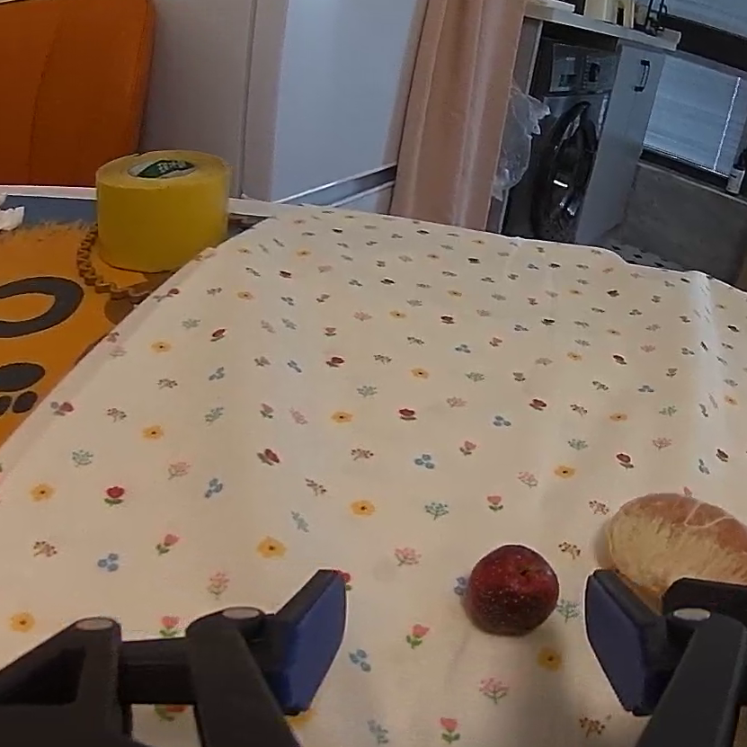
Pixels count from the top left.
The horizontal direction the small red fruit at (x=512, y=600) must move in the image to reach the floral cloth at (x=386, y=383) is left.
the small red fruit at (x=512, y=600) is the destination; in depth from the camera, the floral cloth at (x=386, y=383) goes closer
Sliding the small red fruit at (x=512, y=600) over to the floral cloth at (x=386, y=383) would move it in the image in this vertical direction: up.
